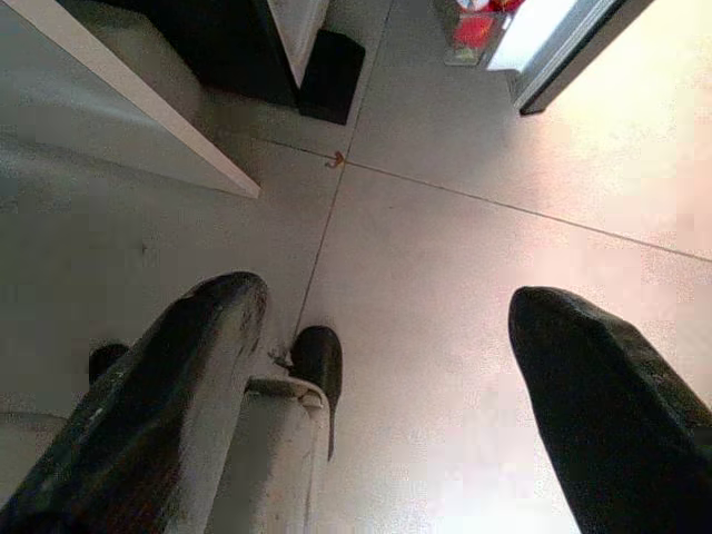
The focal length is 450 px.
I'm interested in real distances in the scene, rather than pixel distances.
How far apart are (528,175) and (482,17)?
8.86 inches

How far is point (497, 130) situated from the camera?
0.63 m

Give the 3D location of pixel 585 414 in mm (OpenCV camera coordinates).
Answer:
(38, 25, 74)

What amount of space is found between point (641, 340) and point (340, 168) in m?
0.59

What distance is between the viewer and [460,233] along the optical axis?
62.7cm

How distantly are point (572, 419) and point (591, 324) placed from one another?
0.02 meters

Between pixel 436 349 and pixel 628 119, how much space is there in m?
0.42

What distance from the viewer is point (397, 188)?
63.6 centimetres

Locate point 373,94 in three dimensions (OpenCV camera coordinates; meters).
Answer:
(0.026, -0.238, 0.636)

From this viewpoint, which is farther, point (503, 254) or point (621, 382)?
point (503, 254)

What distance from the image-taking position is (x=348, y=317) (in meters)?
0.63

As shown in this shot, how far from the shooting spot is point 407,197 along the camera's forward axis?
0.64 m

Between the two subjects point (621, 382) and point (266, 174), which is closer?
point (621, 382)

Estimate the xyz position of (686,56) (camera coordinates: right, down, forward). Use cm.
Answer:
(46.7, -29.1, 63.2)

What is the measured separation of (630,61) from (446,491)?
65.0cm

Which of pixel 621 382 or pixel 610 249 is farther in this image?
pixel 610 249

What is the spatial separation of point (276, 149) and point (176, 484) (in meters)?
0.62

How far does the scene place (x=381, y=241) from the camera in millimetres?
637

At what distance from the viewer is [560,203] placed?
2.062 feet

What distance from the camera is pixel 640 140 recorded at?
63.1 centimetres

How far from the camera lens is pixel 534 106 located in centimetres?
56.2
